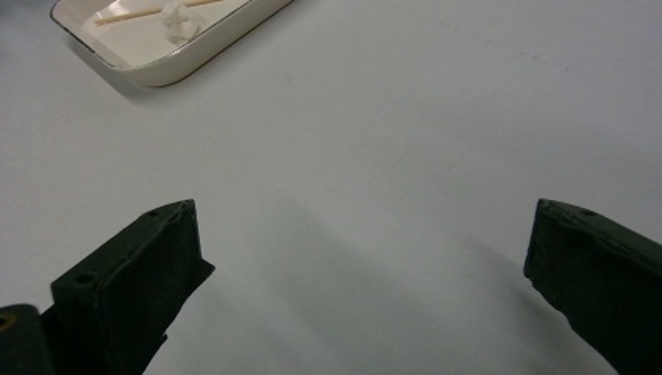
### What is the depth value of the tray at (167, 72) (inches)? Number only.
7.3

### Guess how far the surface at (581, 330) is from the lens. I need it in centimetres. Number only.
7.1

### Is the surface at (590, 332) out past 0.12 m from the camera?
no

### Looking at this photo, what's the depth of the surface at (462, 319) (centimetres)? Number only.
10.0

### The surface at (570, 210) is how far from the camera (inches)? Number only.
2.9

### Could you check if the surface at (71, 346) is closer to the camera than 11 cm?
yes

